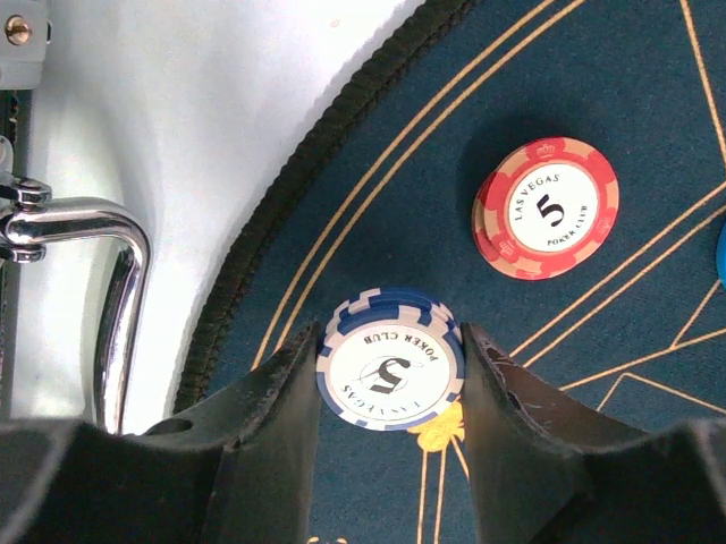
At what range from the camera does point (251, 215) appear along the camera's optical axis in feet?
0.498

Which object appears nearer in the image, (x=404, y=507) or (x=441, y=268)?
(x=441, y=268)

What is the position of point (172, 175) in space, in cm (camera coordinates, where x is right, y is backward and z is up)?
(-5.5, -14.7, 2.8)

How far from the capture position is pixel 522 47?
0.424 ft

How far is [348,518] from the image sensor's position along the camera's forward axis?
195 mm

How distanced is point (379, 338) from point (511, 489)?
0.061 m

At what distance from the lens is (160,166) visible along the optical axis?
0.481ft

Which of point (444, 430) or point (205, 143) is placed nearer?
point (205, 143)

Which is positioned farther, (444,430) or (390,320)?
(444,430)

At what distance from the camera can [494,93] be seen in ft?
0.440

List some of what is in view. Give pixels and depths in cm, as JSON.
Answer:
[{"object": "blue-and-white poker chip", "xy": [389, 359], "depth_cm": 12.6}, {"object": "dark round mat", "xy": [622, 68], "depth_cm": 13.1}, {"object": "red-white chip", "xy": [546, 207], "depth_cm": 13.7}]

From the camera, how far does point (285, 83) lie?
13.7 cm

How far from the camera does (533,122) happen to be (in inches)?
5.39

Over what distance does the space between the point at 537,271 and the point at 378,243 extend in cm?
4.9

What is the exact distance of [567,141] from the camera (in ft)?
0.427

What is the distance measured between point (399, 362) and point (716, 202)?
0.113 metres

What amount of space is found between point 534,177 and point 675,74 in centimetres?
5.0

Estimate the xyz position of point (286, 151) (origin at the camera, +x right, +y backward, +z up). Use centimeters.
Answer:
(-2.2, -14.4, 3.5)
